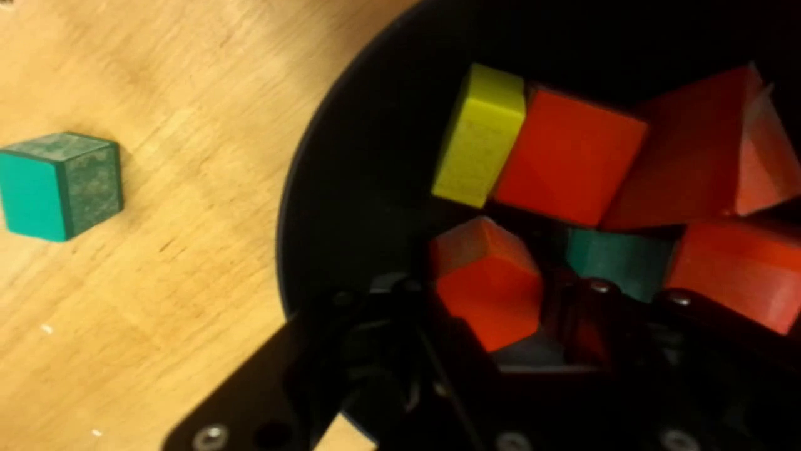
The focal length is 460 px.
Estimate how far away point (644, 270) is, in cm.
15.3
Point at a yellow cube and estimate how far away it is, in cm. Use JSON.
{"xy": [488, 116], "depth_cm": 13.2}
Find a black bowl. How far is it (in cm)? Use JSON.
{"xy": [613, 52], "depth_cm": 14.4}
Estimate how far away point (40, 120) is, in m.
0.192
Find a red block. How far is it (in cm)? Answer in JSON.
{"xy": [488, 276], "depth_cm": 13.8}
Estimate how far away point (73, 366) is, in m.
0.249
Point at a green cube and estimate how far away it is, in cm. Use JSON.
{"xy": [59, 168], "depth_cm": 16.4}
